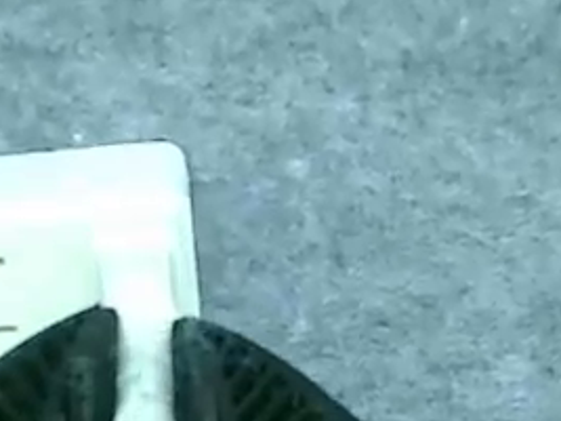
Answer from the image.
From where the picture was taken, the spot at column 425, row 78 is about 118 millimeters away.
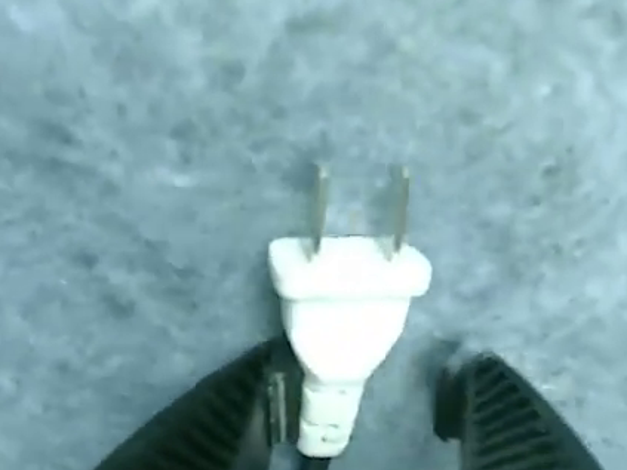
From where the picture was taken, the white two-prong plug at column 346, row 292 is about 110 millimeters away.
